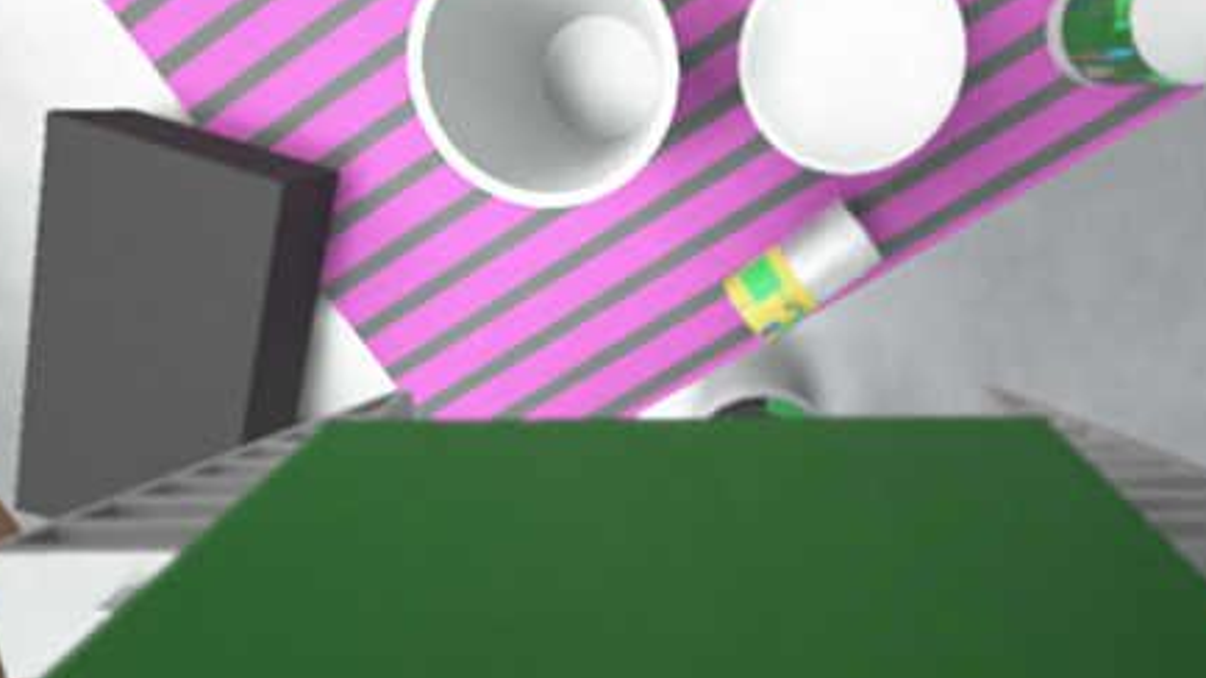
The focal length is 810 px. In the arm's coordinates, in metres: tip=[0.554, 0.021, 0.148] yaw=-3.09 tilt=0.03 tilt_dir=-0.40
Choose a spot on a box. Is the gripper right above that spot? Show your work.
Box: pixel (162, 301)
Going straight down, the gripper lands at: (717, 227)
Offset right in the picture ~ -0.224 m
Offset up in the picture ~ -0.022 m
Picture right, in the arm's axes = (cos(yaw), sin(yaw)) = (cos(-3.09), sin(-3.09)) = (-0.999, -0.052)
Picture up, in the arm's axes = (-sin(yaw), cos(yaw)) = (0.052, -0.999)
Move = offset right * picture right + offset up * picture up = -0.224 * (-0.999, -0.052) + (-0.022) * (0.052, -0.999) = (0.223, 0.034) m
Goal = tip + move = (0.554, 0.021) + (0.223, 0.034) = (0.777, 0.055) m
Distance to move = sqrt(0.223**2 + 0.034**2) = 0.226 m
Lined up (within 0.02 m)? 0.226 >= 0.02, so no
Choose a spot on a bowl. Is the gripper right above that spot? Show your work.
Bowl: pixel (851, 54)
Going straight down, the gripper lands at: (717, 227)
Offset right in the picture ~ 0.056 m
Offset up in the picture ~ 0.073 m
Picture right, in the arm's axes = (cos(yaw), sin(yaw)) = (cos(-3.09), sin(-3.09)) = (-0.999, -0.052)
Picture up, in the arm's axes = (-sin(yaw), cos(yaw)) = (0.052, -0.999)
Move = offset right * picture right + offset up * picture up = 0.056 * (-0.999, -0.052) + 0.073 * (0.052, -0.999) = (-0.052, -0.076) m
Goal = tip + move = (0.554, 0.021) + (-0.052, -0.076) = (0.502, -0.055) m
Distance to move = sqrt((-0.052)**2 + (-0.076)**2) = 0.092 m
Lined up (within 0.02 m)? 0.092 >= 0.02, so no
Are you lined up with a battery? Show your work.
Battery: pixel (801, 270)
Going straight down, the gripper lands at: (717, 227)
Offset right in the picture ~ 0.035 m
Offset up in the picture ~ -0.013 m
Picture right, in the arm's axes = (cos(yaw), sin(yaw)) = (cos(-3.09), sin(-3.09)) = (-0.999, -0.052)
Picture up, in the arm's axes = (-sin(yaw), cos(yaw)) = (0.052, -0.999)
Move = offset right * picture right + offset up * picture up = 0.035 * (-0.999, -0.052) + (-0.013) * (0.052, -0.999) = (-0.036, 0.011) m
Goal = tip + move = (0.554, 0.021) + (-0.036, 0.011) = (0.518, 0.032) m
Distance to move = sqrt((-0.036)**2 + 0.011**2) = 0.038 m
Lined up (within 0.02 m)? 0.038 >= 0.02, so no
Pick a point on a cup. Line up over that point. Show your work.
Cup: pixel (543, 65)
Going straight down, the gripper lands at: (717, 227)
Offset right in the picture ~ -0.073 m
Offset up in the picture ~ 0.070 m
Picture right, in the arm's axes = (cos(yaw), sin(yaw)) = (cos(-3.09), sin(-3.09)) = (-0.999, -0.052)
Picture up, in the arm's axes = (-sin(yaw), cos(yaw)) = (0.052, -0.999)
Move = offset right * picture right + offset up * picture up = -0.073 * (-0.999, -0.052) + 0.070 * (0.052, -0.999) = (0.077, -0.066) m
Goal = tip + move = (0.554, 0.021) + (0.077, -0.066) = (0.631, -0.045) m
Distance to move = sqrt(0.077**2 + (-0.066)**2) = 0.101 m
Lined up before the move (within 0.02 m)? 0.101 >= 0.02, so no
